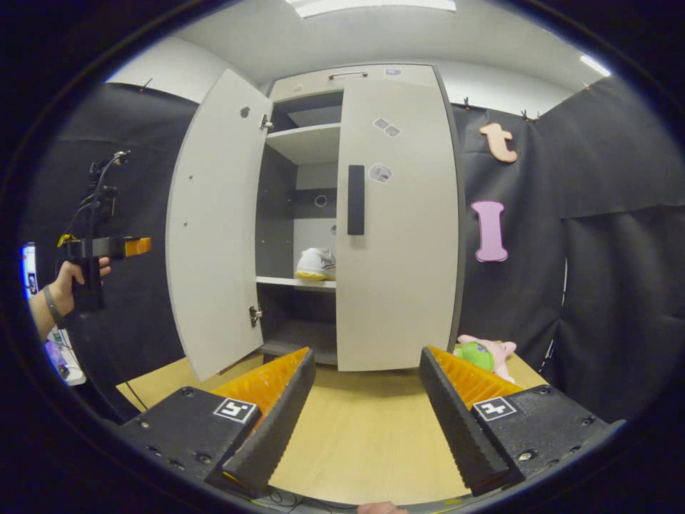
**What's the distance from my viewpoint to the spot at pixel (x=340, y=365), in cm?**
45.6 cm

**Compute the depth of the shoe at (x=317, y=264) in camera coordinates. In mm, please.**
503 mm

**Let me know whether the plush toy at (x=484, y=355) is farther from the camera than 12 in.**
Yes

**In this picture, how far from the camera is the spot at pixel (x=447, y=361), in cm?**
11.7 cm

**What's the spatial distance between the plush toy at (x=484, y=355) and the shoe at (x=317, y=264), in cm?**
59.3 cm

